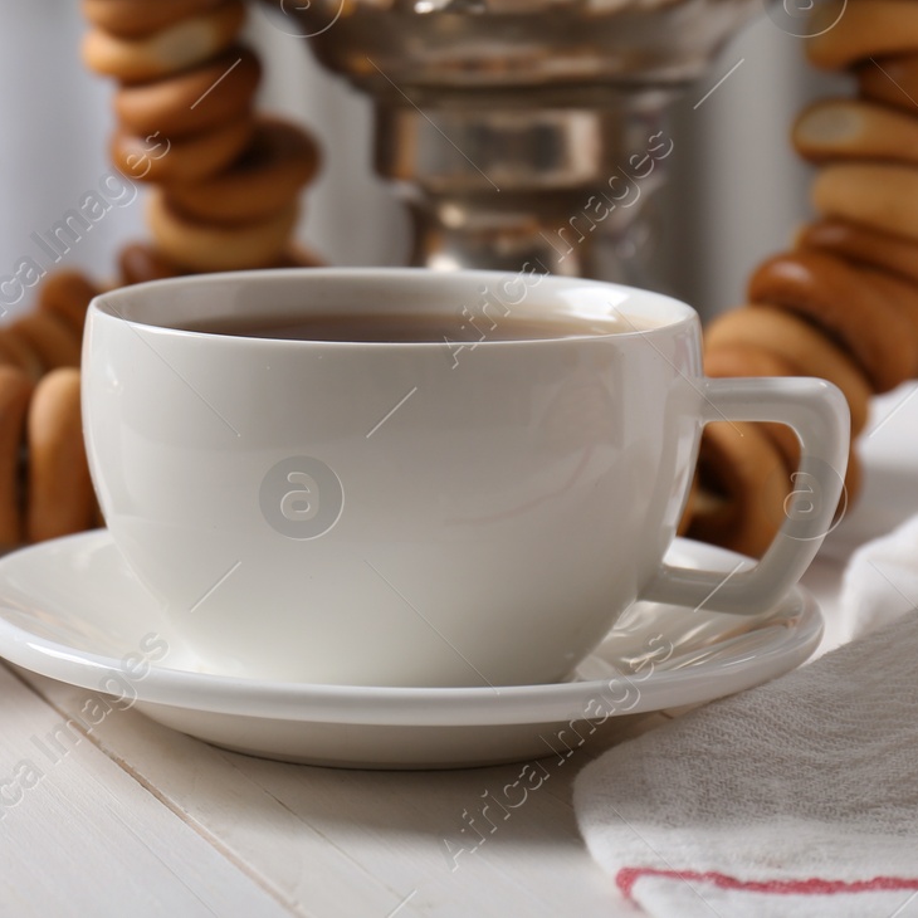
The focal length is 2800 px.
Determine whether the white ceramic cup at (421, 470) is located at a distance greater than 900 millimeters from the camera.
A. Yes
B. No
B. No

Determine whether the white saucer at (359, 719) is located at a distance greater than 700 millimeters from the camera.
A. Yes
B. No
B. No

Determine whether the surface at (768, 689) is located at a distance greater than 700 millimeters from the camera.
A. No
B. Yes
A. No

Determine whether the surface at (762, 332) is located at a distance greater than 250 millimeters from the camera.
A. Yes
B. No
A. Yes

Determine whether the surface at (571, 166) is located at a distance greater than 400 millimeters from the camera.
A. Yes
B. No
A. Yes

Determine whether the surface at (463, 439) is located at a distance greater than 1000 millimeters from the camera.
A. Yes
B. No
B. No

